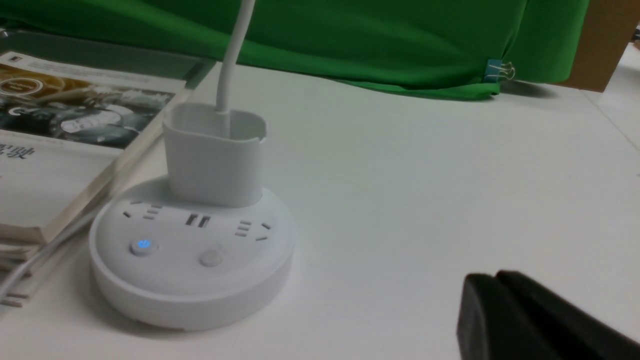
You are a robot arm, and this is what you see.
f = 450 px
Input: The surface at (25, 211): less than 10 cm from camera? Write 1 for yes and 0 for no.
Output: 0
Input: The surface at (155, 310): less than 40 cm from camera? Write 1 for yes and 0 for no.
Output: 1
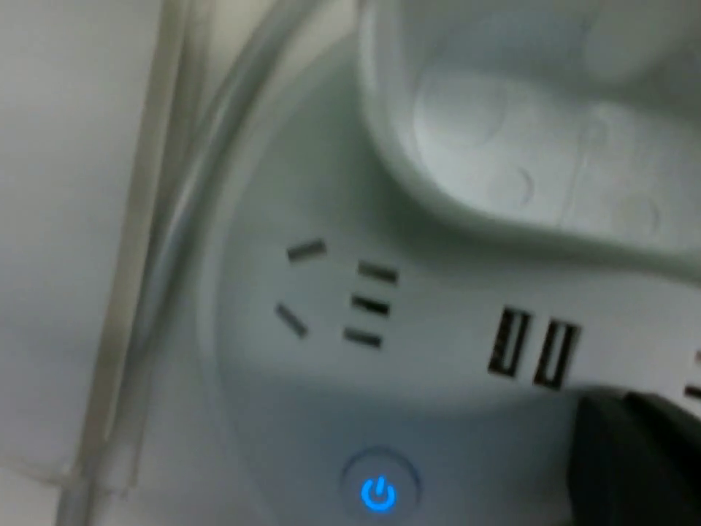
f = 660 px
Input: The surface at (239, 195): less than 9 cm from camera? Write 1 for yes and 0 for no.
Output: 0
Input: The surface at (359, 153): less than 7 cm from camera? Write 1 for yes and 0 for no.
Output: 0
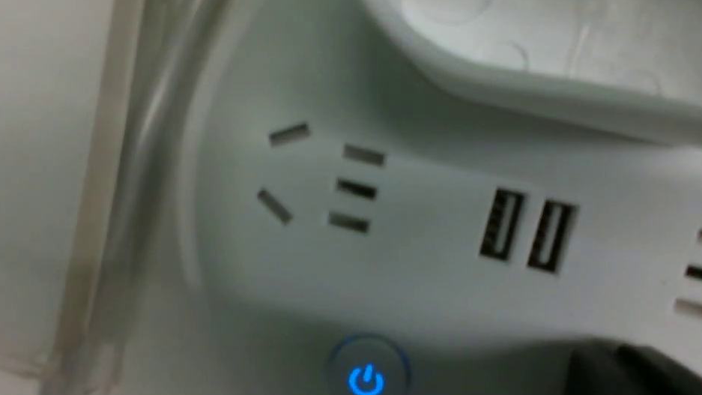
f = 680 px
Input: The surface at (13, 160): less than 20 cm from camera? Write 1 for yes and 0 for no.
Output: 1
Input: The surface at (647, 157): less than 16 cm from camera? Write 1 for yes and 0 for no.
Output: 1
